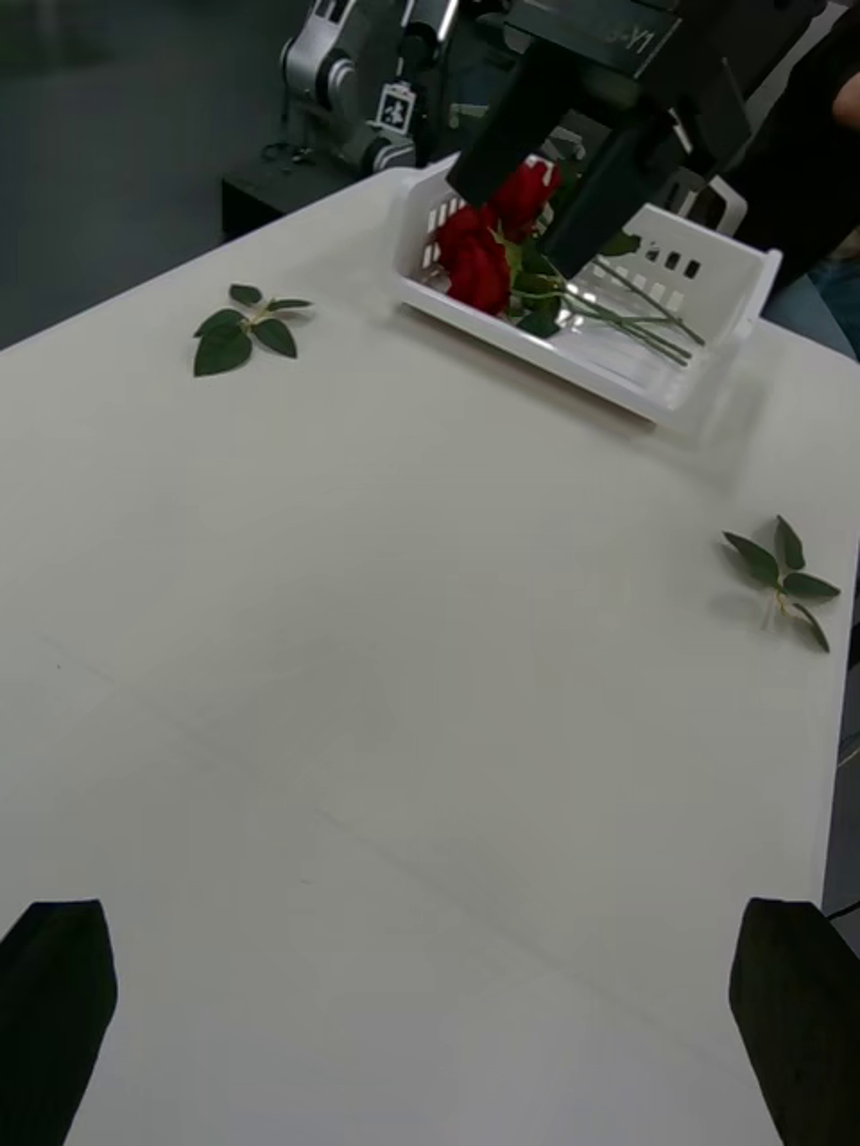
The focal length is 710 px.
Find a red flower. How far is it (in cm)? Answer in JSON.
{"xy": [518, 208], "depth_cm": 73.5}
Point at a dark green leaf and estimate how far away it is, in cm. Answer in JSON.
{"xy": [756, 563], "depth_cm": 59.7}
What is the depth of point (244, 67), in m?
3.425
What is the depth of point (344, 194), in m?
0.920
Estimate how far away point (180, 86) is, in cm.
310.8
